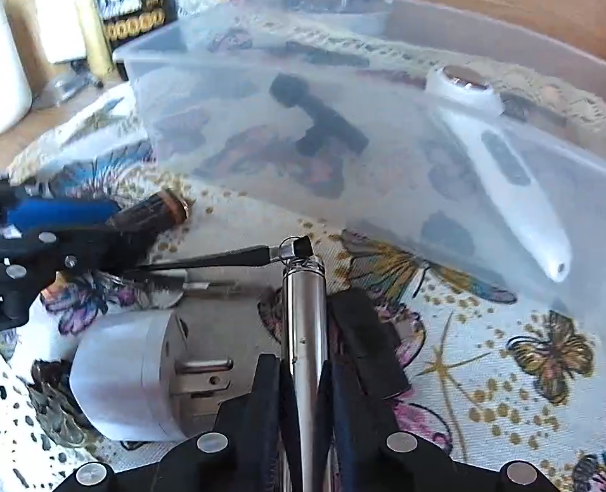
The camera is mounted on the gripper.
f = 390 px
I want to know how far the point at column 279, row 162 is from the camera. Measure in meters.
About 0.161 m.
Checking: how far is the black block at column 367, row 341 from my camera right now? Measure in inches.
About 5.2 in.
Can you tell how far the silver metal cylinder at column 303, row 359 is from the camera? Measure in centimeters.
About 10.9 cm.
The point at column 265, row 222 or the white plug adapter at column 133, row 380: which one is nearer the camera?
The white plug adapter at column 133, row 380.
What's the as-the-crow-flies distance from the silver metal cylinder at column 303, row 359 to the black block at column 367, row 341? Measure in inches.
About 1.2 in.
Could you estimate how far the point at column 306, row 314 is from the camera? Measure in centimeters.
About 11.9 cm.
